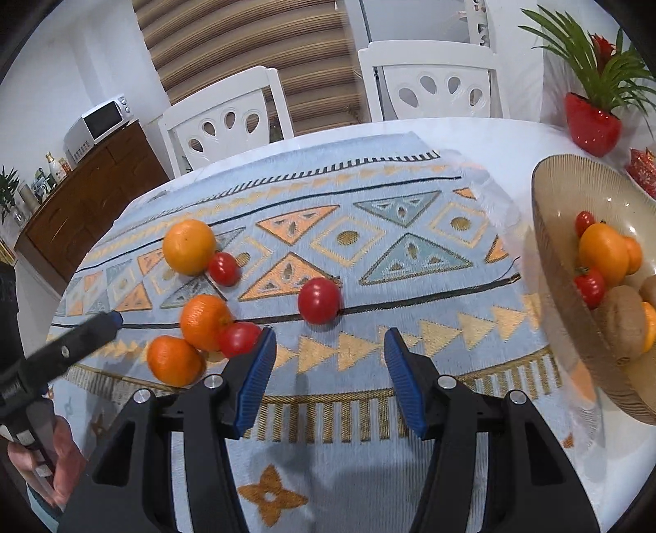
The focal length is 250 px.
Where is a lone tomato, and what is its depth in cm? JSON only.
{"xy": [319, 300], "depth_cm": 16.0}
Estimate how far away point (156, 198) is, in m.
0.437
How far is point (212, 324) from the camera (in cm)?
15.7
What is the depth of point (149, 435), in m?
0.047
